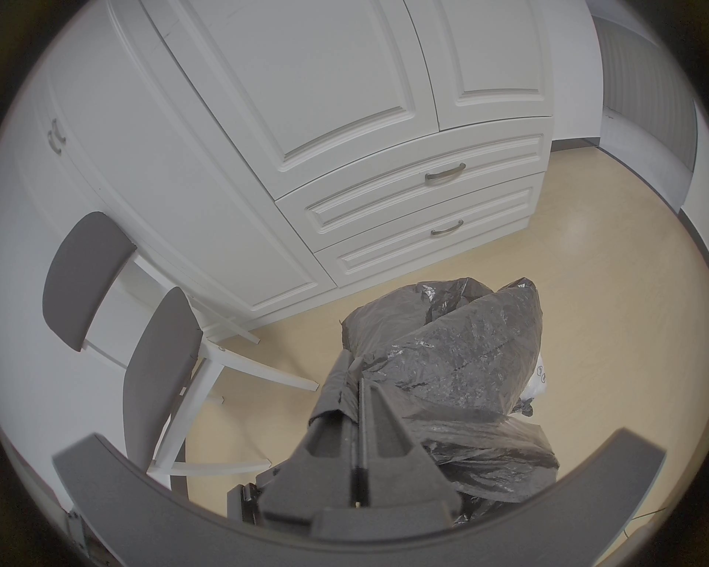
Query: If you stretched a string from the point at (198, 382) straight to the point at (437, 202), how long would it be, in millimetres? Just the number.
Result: 666
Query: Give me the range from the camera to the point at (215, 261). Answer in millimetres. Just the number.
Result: 481
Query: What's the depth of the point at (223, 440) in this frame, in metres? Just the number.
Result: 0.557
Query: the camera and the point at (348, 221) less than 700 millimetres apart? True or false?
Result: True
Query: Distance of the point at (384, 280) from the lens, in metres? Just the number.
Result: 0.697
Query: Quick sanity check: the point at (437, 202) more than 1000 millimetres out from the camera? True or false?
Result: False
